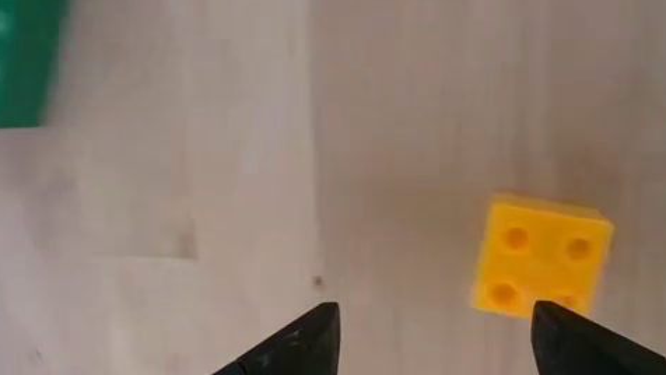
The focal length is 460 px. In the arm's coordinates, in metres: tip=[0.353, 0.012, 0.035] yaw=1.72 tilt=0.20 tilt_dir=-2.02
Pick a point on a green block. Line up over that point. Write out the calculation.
Green block: pixel (0, 55)
Where the gripper would land: (450, 280)
Gap right in the image ≈ -0.136 m
Gap up in the image ≈ 0.071 m
Image right, in the arm's axes = (cos(yaw), sin(yaw)) = (cos(1.72), sin(1.72)) = (-0.149, 0.989)
Image up, in the arm's axes = (-sin(yaw), cos(yaw)) = (-0.989, -0.149)
Move = gap right × image right + gap up × image up = -0.136 × (-0.149, 0.989) + 0.071 × (-0.989, -0.149) = (-0.050, -0.145) m
New position = tip + move = (0.353, 0.012) + (-0.050, -0.145) = (0.303, -0.133) m
Distance to move = √((-0.050)² + (-0.145)²) = 0.153 m
Lined up to begin with (within 0.02 m)? 0.153 ≥ 0.02, so no
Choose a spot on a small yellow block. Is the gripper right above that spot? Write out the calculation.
Small yellow block: pixel (540, 256)
Where the gripper would land: (450, 280)
Gap right in the image ≈ 0.024 m
Gap up in the image ≈ 0.015 m
Image right, in the arm's axes = (cos(yaw), sin(yaw)) = (cos(1.72), sin(1.72)) = (-0.149, 0.989)
Image up, in the arm's axes = (-sin(yaw), cos(yaw)) = (-0.989, -0.149)
Move = gap right × image right + gap up × image up = 0.024 × (-0.149, 0.989) + 0.015 × (-0.989, -0.149) = (-0.018, 0.022) m
New position = tip + move = (0.353, 0.012) + (-0.018, 0.022) = (0.335, 0.034) m
Distance to move = √((-0.018)² + 0.022²) = 0.028 m
Lined up (within 0.02 m)? 0.028 ≥ 0.02, so no
